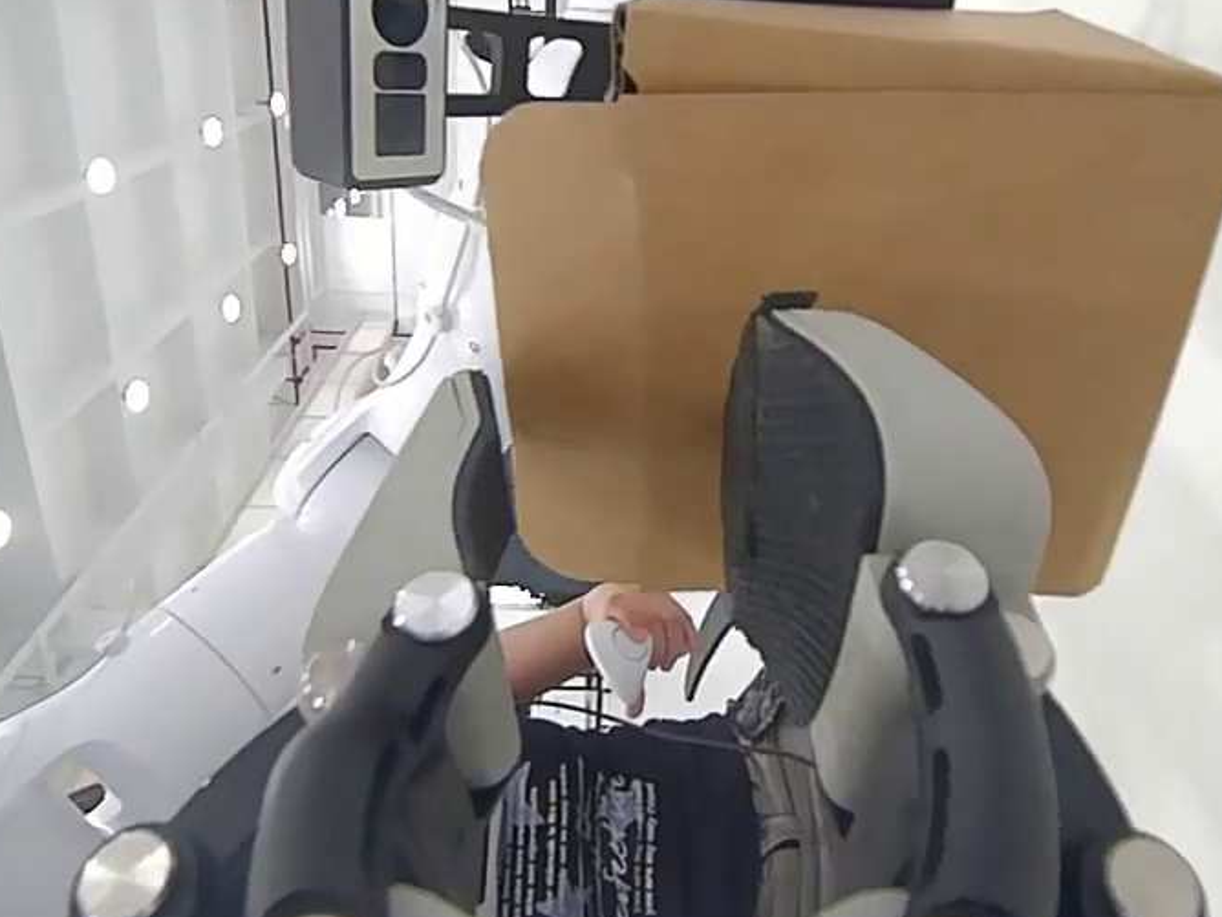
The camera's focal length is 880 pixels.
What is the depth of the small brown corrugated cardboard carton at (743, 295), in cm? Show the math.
Actual span ≈ 10.4 cm
Opposite edges: (497, 285), (1189, 314)
Span in pixels = √((1189 − 497)² + (314 − 285)²) = 693 px
Distance = focal length × actual span / span in pixels = 880 × 10.4 / 693 = 13.2 cm
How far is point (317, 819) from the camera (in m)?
0.07
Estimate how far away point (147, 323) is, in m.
5.54
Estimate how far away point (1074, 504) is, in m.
0.14
